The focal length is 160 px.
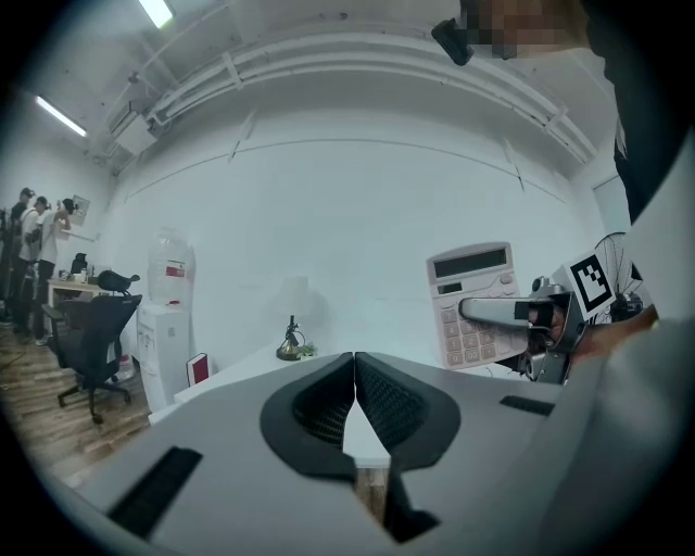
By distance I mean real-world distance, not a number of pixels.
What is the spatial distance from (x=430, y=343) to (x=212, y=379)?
0.974m

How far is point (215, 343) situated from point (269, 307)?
491 mm

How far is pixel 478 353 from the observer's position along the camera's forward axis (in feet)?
0.499

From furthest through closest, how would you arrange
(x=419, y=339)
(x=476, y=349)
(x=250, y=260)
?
(x=250, y=260)
(x=419, y=339)
(x=476, y=349)

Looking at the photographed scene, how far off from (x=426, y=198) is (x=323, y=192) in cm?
63.9

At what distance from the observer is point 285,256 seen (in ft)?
2.936

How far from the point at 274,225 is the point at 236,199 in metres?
0.419

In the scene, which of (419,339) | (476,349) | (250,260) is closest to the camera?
(476,349)

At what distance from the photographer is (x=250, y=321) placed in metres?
0.855

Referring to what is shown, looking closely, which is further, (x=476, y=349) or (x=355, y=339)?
(x=355, y=339)

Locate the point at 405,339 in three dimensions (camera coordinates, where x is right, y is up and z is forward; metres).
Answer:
(0.301, -0.333, 0.813)

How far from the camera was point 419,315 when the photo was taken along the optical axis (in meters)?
0.824

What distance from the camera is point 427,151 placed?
0.951 meters

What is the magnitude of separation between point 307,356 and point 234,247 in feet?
2.699

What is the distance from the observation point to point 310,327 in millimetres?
844

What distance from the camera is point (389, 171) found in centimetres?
93.7

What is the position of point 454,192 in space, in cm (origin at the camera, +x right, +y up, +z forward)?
(69.5, 55.5, 90.1)

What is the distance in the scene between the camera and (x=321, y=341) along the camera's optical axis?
0.832m

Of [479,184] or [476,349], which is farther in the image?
[479,184]

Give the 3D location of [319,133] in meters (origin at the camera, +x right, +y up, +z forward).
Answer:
(-0.222, 1.103, 1.006)

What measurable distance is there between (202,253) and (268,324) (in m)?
0.727

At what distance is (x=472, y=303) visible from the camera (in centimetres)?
15.7

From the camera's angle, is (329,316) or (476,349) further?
(329,316)
